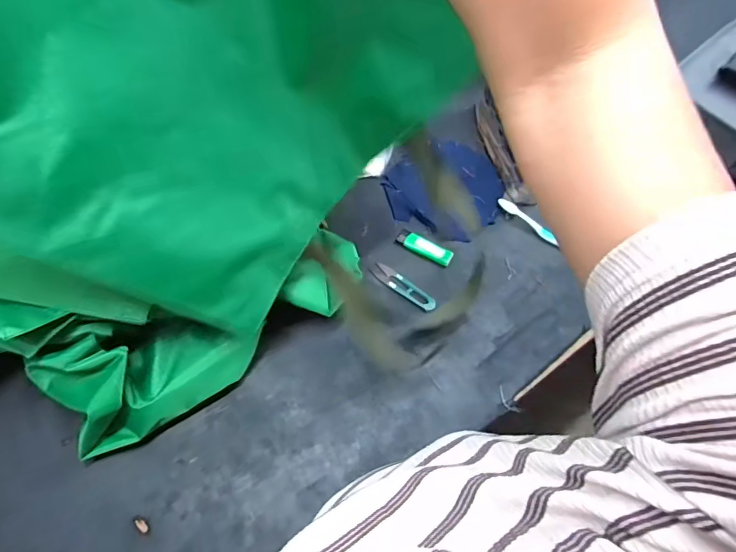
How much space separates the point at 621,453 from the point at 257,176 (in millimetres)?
361

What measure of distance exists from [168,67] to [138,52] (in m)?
0.023

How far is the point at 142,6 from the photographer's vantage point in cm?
32.4

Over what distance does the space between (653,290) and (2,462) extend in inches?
25.46

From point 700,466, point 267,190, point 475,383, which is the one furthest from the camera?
point 475,383

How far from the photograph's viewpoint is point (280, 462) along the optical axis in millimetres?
501

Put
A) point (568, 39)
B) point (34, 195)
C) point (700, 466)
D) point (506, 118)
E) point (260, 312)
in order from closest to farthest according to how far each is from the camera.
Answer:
point (700, 466) < point (568, 39) < point (506, 118) < point (34, 195) < point (260, 312)

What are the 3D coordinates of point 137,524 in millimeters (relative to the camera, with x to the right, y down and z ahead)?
(-245, 264, 470)

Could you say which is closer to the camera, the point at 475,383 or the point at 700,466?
the point at 700,466

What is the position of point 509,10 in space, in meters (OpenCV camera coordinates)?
(0.063, -0.119, 0.198)

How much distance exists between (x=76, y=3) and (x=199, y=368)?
350 millimetres

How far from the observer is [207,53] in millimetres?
358

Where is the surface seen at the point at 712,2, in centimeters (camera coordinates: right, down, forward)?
(74.9, -59.5, 96.2)

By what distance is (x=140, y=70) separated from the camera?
347mm

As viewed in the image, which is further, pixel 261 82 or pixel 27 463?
pixel 27 463

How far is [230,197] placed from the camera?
1.391 feet

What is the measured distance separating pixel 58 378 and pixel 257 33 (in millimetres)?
400

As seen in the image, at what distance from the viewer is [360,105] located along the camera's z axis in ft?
1.328

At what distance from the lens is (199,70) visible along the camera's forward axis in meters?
0.363

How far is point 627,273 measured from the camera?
0.609 ft

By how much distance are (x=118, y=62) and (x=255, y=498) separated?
17.23 inches

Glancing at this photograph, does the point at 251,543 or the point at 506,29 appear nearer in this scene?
the point at 506,29

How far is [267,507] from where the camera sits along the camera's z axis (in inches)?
18.93
